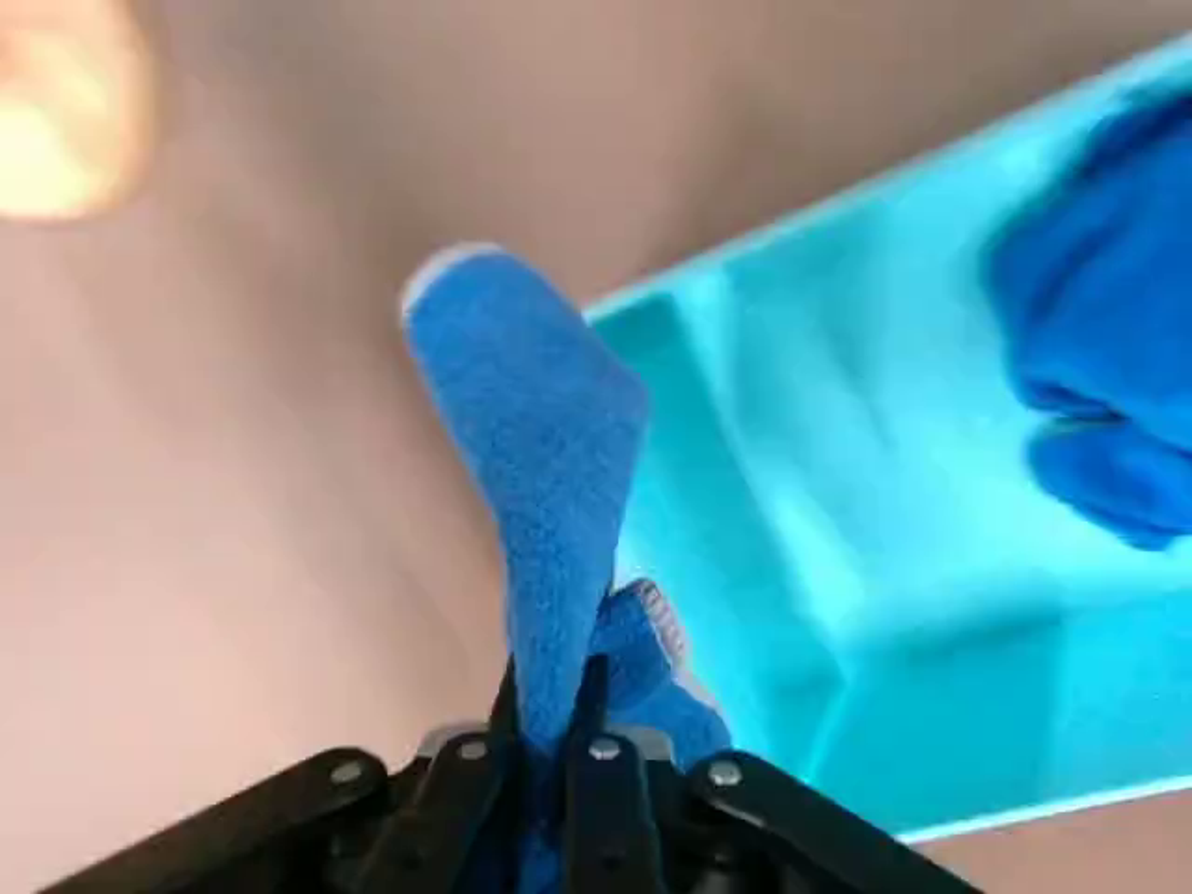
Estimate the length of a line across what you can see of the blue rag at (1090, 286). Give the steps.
True size ≈ 16.3 cm
Edges: (1090, 138), (1090, 518)
Size in the image = 518 - 138 = 380 px
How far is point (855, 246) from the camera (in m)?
0.313
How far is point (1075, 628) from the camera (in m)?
0.342
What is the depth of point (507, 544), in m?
0.133
